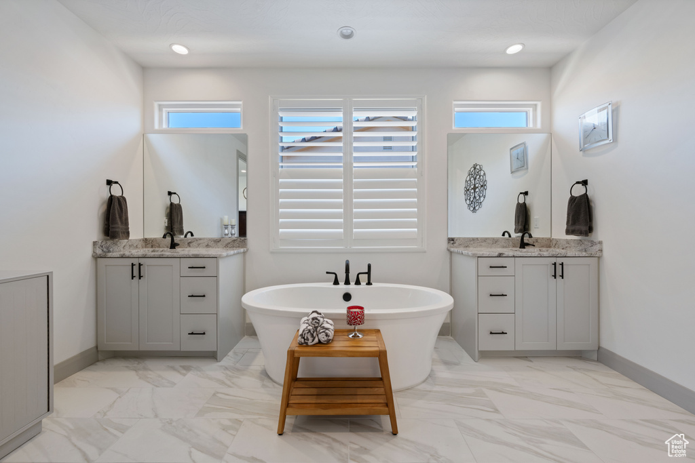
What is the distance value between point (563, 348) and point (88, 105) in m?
4.13

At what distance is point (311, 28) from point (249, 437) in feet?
8.97

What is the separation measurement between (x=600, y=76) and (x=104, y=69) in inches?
154

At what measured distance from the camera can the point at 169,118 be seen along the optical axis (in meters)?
3.24

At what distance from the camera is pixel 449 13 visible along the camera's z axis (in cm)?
235

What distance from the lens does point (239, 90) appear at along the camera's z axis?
123 inches

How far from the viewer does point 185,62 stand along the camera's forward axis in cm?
301

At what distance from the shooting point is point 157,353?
265 centimetres

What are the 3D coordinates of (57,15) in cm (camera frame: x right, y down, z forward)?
(-196, -146, 222)

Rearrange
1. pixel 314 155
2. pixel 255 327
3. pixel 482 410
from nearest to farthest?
pixel 482 410 → pixel 255 327 → pixel 314 155

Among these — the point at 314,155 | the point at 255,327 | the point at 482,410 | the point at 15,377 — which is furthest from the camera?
the point at 314,155

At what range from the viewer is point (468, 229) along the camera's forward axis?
124 inches

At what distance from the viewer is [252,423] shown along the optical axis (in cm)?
178

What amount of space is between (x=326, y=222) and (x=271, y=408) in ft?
5.51

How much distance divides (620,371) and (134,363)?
366 cm

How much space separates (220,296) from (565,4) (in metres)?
3.29

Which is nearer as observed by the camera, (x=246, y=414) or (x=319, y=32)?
(x=246, y=414)

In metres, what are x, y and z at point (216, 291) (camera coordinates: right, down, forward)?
(-1.04, 0.48, 2.62)

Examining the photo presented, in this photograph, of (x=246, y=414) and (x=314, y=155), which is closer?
(x=246, y=414)

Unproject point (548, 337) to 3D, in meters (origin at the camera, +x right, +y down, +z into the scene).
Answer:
(1.59, 0.85, 2.61)

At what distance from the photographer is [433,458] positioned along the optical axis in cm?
151

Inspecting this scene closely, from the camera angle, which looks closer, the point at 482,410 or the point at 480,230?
the point at 482,410

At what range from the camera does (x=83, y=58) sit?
244 cm
